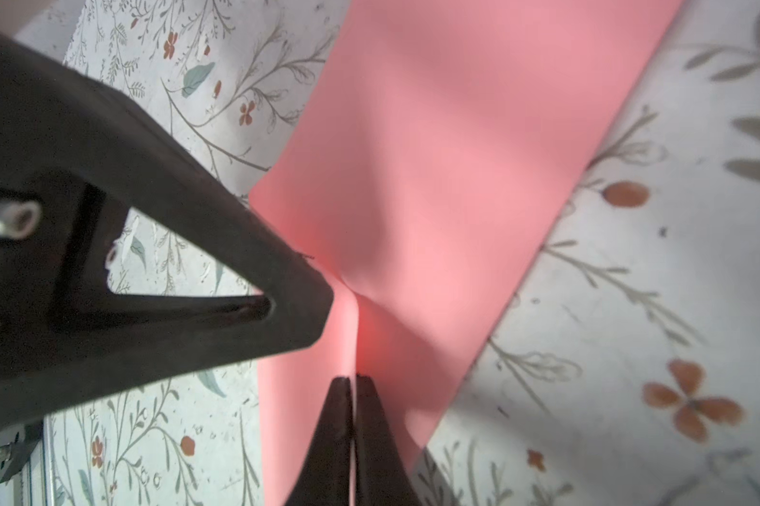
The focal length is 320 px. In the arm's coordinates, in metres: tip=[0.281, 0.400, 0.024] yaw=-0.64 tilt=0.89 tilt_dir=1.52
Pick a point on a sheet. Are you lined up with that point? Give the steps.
Sheet: at (469, 132)
Spot straight below the gripper: (361, 390)
Offset right in the image: about 0.039 m
Offset up in the image: about 0.068 m
Image right, in the arm's axes = (cos(yaw), sin(yaw)) = (cos(-0.64), sin(-0.64)) = (0.802, -0.597)
Image up, in the arm's axes = (-sin(yaw), cos(yaw)) = (0.597, 0.802)
Move = offset right * image right + offset up * image up = 0.039 * (0.802, -0.597) + 0.068 * (0.597, 0.802) = (0.072, 0.031) m
New position = tip + move = (0.281, 0.400) + (0.072, 0.031) = (0.353, 0.431) m
Distance to move = sqrt(0.072^2 + 0.031^2) = 0.078 m
Lined up (within 0.02 m)? 0.078 >= 0.02, so no
